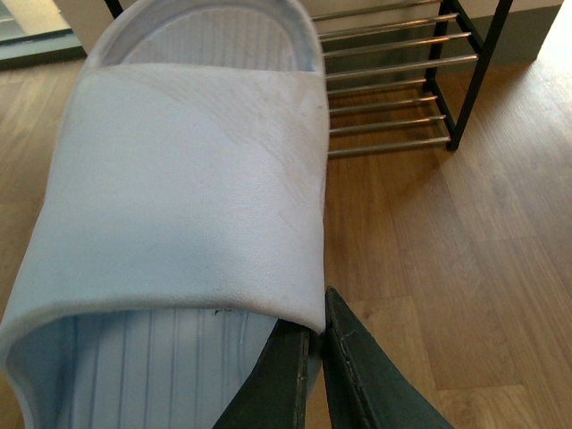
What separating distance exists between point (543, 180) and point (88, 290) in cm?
71.0

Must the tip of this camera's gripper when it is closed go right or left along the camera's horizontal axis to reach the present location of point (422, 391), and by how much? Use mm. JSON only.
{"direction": "right", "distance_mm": 166}

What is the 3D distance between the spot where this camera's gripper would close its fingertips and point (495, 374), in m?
0.475

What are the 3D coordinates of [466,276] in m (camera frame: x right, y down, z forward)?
(0.269, 0.086, 0.526)

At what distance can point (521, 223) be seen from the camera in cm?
55.8

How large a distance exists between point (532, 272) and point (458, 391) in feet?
0.696

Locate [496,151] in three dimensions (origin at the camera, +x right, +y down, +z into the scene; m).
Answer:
(0.380, -0.121, 0.638)

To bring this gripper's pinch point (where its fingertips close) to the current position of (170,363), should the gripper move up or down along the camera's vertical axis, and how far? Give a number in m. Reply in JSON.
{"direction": "down", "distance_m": 0.023}

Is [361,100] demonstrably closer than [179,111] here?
No

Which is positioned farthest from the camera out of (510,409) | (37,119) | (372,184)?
(37,119)

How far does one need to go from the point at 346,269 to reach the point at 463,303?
173mm

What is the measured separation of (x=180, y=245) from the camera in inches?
2.86

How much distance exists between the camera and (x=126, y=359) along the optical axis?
0.361ft

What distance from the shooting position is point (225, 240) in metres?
0.074

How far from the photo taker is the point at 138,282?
0.226 ft

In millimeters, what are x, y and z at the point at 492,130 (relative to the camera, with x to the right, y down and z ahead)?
(388, -166, 665)

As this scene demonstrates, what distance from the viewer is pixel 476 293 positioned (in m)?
0.511

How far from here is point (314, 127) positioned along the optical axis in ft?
0.334

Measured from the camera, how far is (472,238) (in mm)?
557

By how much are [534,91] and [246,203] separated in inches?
33.39

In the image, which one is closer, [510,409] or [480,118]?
[510,409]

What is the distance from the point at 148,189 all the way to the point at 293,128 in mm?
41

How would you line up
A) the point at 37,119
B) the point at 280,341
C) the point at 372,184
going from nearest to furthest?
the point at 280,341
the point at 372,184
the point at 37,119

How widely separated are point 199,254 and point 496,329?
533 millimetres

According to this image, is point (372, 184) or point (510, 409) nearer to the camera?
point (510, 409)

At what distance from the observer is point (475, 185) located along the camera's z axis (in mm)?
607

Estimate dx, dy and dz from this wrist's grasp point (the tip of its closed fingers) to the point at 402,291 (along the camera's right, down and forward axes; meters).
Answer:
(0.164, 0.086, 0.425)
